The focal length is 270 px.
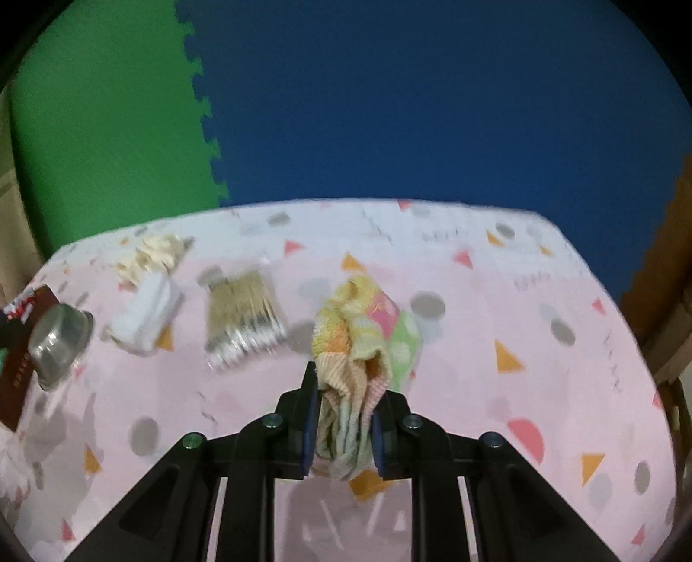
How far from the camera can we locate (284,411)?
0.082 meters

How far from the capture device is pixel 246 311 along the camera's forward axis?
199mm

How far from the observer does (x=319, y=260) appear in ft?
0.882

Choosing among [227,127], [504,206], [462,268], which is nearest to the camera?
[462,268]

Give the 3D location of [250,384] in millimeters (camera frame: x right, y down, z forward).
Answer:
(-64, 60, 172)

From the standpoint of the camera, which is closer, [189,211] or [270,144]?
[270,144]

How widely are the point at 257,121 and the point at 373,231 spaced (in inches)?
9.16

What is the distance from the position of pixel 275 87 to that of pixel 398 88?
163mm

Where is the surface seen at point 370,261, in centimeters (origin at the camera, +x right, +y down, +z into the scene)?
(2.9, -3.7, 26.4)

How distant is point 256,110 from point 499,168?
0.362 metres

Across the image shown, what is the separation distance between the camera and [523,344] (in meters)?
0.181

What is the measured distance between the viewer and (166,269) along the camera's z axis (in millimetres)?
270

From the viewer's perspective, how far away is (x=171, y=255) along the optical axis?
10.94 inches

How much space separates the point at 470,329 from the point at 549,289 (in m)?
0.132

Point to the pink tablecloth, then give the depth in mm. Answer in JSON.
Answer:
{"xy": [475, 389], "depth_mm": 159}

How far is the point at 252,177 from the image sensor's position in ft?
1.186

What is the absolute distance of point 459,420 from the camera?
0.475ft

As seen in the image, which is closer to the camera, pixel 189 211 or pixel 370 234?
pixel 370 234

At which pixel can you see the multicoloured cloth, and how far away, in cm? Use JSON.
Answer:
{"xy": [363, 341], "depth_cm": 9.6}
